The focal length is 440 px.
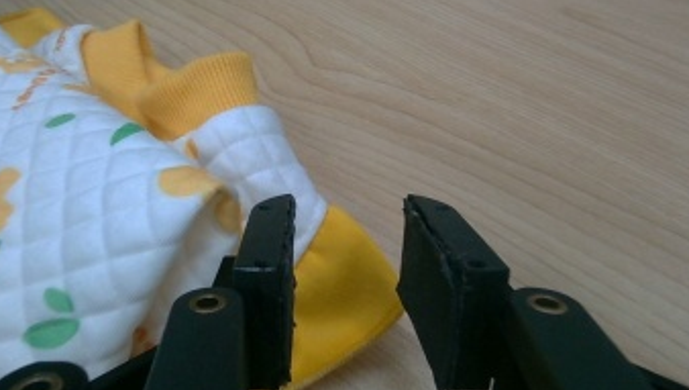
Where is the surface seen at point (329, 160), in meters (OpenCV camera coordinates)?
(-0.007, -0.014, 0.178)

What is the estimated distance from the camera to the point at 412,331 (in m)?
0.138

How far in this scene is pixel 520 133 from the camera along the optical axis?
184 millimetres

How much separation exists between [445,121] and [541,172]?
4.2 cm

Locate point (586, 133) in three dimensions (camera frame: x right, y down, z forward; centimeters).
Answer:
(9.5, -2.4, 18.3)

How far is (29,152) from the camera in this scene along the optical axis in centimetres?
12.3

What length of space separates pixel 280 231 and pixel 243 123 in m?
0.061

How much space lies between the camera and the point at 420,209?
0.311 ft

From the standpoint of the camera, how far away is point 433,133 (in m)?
0.186

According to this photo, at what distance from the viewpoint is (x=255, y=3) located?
243 mm

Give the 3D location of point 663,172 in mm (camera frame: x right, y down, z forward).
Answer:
(117, -8, 172)

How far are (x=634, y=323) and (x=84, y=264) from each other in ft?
0.517

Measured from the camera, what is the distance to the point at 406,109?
193mm

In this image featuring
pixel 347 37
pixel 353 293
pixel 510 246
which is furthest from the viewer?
pixel 347 37

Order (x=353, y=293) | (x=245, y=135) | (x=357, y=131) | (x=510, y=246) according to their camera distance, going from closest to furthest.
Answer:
(x=353, y=293) → (x=245, y=135) → (x=510, y=246) → (x=357, y=131)

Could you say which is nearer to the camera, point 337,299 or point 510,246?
point 337,299

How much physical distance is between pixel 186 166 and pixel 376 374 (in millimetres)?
81

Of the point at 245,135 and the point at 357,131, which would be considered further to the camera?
the point at 357,131

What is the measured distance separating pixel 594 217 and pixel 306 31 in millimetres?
155

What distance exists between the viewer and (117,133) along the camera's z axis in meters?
0.122

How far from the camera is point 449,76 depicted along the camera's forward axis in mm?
205

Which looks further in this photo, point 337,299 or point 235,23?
point 235,23
